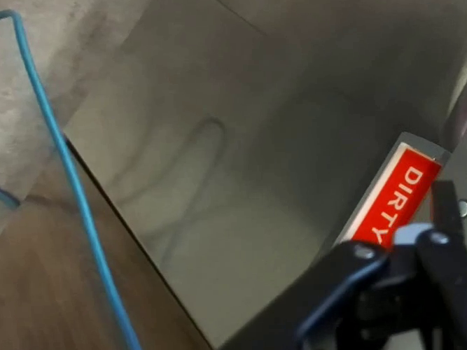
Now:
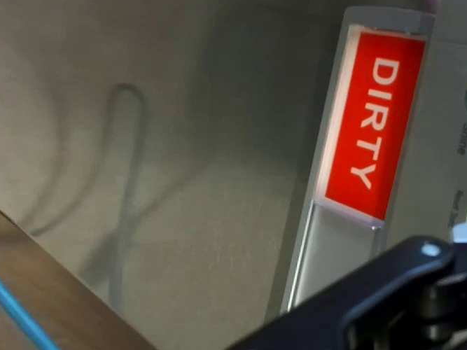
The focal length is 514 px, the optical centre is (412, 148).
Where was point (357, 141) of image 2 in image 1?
[382, 212]
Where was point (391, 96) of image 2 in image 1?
[411, 192]
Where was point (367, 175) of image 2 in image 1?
[381, 235]
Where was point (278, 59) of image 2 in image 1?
[344, 144]
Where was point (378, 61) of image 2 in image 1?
[410, 169]
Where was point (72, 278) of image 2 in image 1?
[126, 249]
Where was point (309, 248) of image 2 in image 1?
hidden
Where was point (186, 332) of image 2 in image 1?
[210, 310]
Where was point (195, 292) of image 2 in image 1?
[228, 282]
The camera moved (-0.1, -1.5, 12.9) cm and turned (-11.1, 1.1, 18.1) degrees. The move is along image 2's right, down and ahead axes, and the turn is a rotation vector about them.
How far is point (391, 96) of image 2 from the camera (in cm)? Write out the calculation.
Match in image 1: (411, 192)
Lens distortion: small
With the camera's turn undone = (411, 192) rotated by (11.1, -1.1, -18.1) degrees = (399, 93)
Disparity in x = 399 − 391 = 8 px, too small to triangulate
Depth by eye ≈ 22.0 cm
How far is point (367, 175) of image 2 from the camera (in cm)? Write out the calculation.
Match in image 1: (381, 235)
Lens distortion: small
With the camera's turn undone = (381, 235) rotated by (11.1, -1.1, -18.1) degrees = (384, 143)
Disparity in y = 143 − 175 = -32 px
Pixels from centre = 143 − 148 = -5 px
Depth = (focal length × move down − pixels from centre × move ahead) / disparity = (514 × (-1.5) − (-5) × 12.9) / (-32) = (-771 − (-64.5)) / (-32) = -706.5 / (-32) = 22.1 cm
